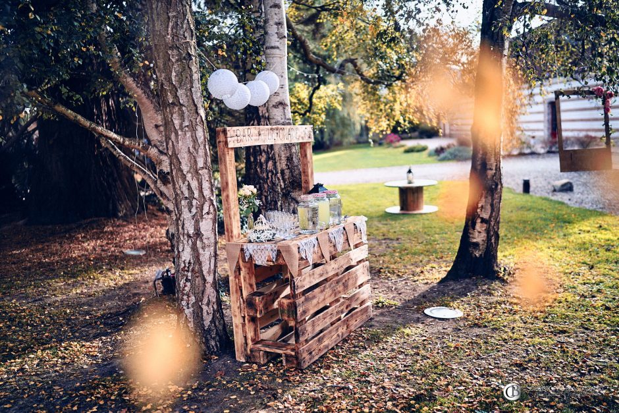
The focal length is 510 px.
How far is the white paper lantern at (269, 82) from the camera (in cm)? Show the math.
Opposite edges: (258, 72), (277, 90)
Physical span ≈ 28.1 cm
Span in pixels = sqrt((277 - 258)^2 + (90 - 72)^2) = 26 px
Distance = focal length * physical span / span in pixels = 510 * 28.1 / 26 = 551.2 cm
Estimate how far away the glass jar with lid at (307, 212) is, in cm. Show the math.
Opposite edges: (307, 194), (308, 234)
Physical span ≈ 36.8 cm
Span in pixels = sqrt((308 - 307)^2 + (234 - 194)^2) = 40 px
Distance = focal length * physical span / span in pixels = 510 * 36.8 / 40 = 469.2 cm
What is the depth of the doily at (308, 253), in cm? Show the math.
Opposite edges: (306, 237), (310, 267)
Physical span ≈ 25.7 cm
Span in pixels = sqrt((310 - 306)^2 + (267 - 237)^2) = 30 px
Distance = focal length * physical span / span in pixels = 510 * 25.7 / 30 = 436.9 cm
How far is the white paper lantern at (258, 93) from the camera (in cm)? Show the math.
Opposite edges: (257, 80), (257, 106)
Physical span ≈ 27.2 cm
Span in pixels = 106 - 80 = 26 px
Distance = focal length * physical span / span in pixels = 510 * 27.2 / 26 = 533.5 cm
